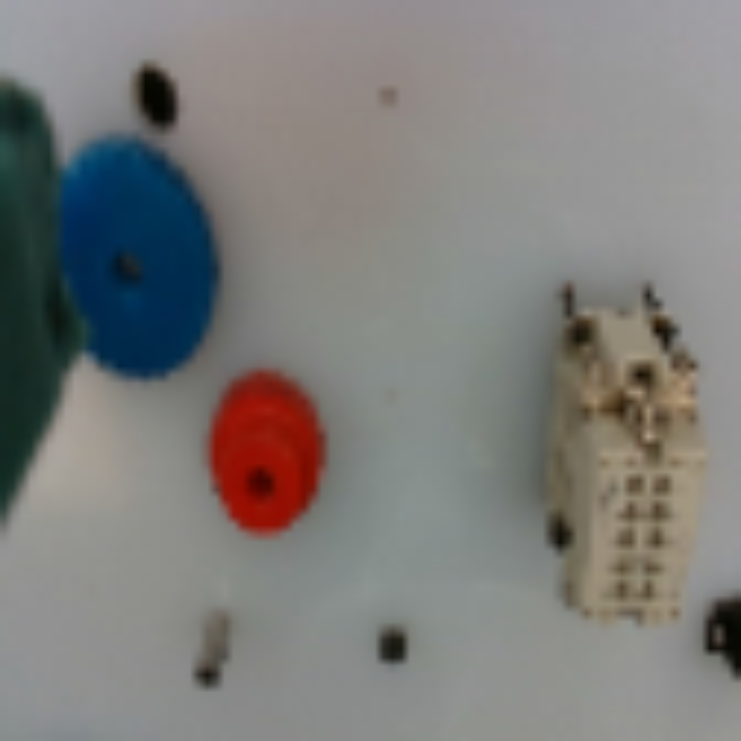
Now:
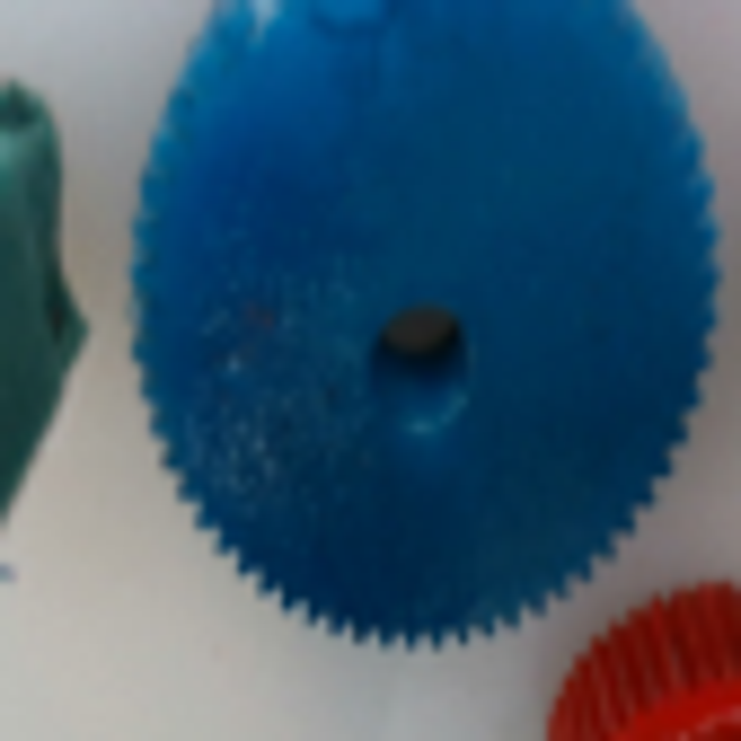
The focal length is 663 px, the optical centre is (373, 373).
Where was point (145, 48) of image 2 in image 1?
out of view
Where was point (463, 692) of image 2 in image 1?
out of view
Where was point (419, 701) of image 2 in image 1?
out of view
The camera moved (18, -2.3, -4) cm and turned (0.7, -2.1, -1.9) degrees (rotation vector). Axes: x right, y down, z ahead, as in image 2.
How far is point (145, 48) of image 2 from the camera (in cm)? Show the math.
Same point in image 1: out of view, so can't triangulate
Estimated depth ≈ 20.5 cm
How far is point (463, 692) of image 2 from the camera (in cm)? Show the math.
Same point in image 1: out of view, so can't triangulate
Estimated depth ≈ 28.9 cm
